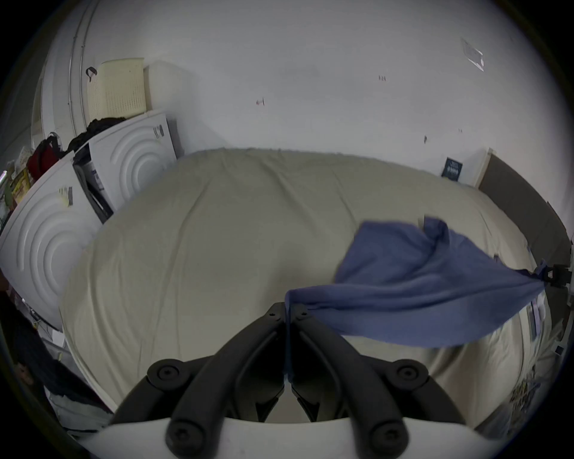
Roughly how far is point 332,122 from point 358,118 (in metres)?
0.146

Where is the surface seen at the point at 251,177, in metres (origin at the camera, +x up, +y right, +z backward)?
(0.184, -0.124, -0.568)

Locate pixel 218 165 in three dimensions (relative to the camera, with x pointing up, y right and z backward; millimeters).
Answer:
(285, -300, -676)

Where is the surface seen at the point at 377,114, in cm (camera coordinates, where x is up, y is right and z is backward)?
(62.6, 49.0, -69.5)

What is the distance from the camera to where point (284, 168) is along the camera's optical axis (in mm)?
627

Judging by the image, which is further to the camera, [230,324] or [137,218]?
[137,218]

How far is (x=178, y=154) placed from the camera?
1.042 meters

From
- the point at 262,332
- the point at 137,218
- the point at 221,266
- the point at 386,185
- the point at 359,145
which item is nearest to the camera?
the point at 262,332

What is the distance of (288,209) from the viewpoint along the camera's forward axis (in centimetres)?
42.6

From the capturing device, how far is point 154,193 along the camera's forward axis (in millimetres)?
521

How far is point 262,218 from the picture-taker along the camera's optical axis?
1.316 ft

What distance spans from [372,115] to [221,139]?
3.000 ft

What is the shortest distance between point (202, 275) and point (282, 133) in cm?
87.6

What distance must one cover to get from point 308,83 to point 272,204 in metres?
0.736

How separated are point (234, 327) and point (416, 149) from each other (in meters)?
1.196

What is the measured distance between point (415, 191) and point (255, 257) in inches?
25.32

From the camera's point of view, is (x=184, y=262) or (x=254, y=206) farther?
(x=254, y=206)

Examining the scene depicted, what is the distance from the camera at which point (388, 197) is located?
48.2 cm

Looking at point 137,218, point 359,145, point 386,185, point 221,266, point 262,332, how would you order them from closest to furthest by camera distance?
point 262,332
point 221,266
point 137,218
point 386,185
point 359,145

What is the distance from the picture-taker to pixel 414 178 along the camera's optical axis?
63.5 cm

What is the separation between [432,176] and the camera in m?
0.693

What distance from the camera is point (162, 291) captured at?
257mm

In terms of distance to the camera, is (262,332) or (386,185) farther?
(386,185)
